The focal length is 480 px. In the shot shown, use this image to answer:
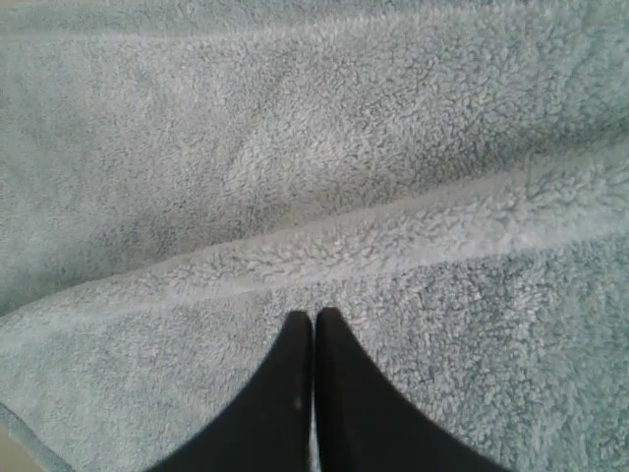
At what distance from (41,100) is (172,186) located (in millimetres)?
134

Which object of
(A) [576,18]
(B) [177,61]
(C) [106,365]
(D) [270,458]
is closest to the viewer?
(D) [270,458]

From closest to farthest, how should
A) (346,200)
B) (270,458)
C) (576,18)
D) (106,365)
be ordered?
(270,458) → (576,18) → (346,200) → (106,365)

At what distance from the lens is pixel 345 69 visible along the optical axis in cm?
18.3

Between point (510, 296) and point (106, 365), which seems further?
point (106, 365)

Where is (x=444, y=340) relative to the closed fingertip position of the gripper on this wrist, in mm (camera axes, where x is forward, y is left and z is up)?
(49, -46, -12)

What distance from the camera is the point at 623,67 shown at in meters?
0.13

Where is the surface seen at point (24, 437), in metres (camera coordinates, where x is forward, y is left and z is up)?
(0.362, 0.214, -0.165)

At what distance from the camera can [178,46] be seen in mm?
235

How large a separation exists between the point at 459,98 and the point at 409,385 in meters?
0.10

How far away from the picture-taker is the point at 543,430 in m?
0.15

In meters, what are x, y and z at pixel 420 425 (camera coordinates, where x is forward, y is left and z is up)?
(0.071, -0.016, -0.031)

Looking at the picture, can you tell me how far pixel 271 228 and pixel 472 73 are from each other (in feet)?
0.33

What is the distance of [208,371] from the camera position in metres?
0.24

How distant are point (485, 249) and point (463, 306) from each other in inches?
0.83

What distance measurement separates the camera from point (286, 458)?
0.199 ft

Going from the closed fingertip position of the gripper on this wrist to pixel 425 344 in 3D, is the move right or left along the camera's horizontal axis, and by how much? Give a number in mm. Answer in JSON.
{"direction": "right", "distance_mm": 40}

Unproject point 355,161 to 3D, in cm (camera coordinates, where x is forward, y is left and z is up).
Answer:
(18.4, -1.6, 2.0)

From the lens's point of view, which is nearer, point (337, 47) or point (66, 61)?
point (337, 47)

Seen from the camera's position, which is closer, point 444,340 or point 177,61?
point 444,340

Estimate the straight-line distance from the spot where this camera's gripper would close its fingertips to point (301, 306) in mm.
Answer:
85

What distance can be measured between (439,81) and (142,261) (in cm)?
18.3

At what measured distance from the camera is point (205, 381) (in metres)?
0.24

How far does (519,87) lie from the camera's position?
0.491ft

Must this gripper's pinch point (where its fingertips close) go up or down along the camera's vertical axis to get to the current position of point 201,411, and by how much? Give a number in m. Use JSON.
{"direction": "down", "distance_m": 0.066}

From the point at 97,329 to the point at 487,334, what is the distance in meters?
0.23

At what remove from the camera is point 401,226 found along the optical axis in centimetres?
17.0
